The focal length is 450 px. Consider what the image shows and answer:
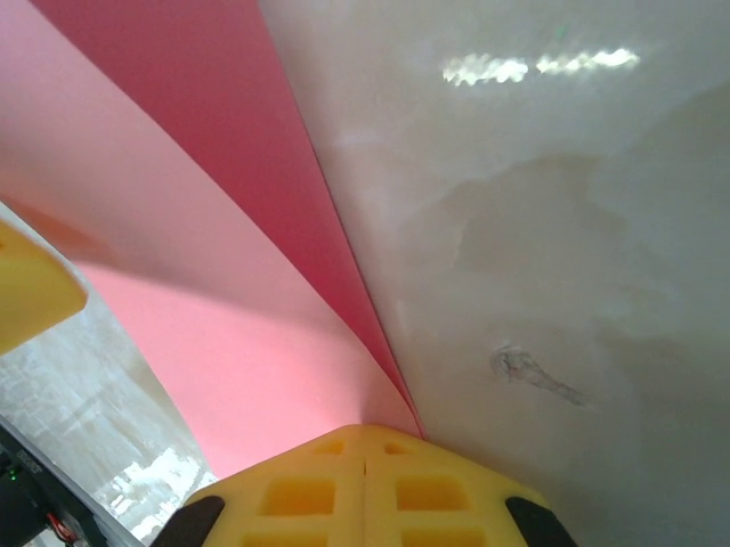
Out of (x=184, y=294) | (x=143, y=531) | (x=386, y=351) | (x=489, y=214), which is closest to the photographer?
(x=489, y=214)

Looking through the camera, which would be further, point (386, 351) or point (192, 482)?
point (192, 482)

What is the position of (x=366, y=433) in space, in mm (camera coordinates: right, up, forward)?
(0, -29, 84)

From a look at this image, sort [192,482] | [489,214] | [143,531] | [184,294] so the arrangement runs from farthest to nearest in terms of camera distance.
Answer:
[143,531]
[192,482]
[184,294]
[489,214]

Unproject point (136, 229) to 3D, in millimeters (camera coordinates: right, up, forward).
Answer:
(-56, 12, 109)

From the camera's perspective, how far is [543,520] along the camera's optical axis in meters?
0.057

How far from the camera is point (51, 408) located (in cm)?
26.6

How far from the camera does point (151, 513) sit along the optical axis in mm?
227

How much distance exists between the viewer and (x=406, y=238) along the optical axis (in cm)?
6.5

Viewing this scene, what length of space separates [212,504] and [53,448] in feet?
1.154

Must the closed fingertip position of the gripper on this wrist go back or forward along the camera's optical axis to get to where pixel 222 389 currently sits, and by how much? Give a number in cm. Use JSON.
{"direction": "forward", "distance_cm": 2.6}

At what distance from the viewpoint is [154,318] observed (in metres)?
0.125

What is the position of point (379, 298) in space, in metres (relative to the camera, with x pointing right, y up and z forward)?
(0.002, -0.003, 0.073)

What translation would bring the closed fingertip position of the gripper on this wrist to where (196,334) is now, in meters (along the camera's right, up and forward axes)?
(-0.044, 0.021, 0.021)

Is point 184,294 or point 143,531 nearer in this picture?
point 184,294

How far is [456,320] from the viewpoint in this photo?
6.6 cm

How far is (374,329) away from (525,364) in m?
0.025

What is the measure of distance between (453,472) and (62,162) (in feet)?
0.388

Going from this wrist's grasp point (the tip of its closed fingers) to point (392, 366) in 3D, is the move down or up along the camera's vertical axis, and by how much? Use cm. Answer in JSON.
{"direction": "up", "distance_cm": 2.0}

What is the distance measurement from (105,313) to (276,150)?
0.109 metres

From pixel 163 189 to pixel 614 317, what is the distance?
87 mm

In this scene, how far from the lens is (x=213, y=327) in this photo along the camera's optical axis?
0.108 m

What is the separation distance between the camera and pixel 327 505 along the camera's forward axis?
71mm

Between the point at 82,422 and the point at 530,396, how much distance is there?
248mm

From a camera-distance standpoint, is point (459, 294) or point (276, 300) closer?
point (459, 294)

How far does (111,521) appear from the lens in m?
0.306

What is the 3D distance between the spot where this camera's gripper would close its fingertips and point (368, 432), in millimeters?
11
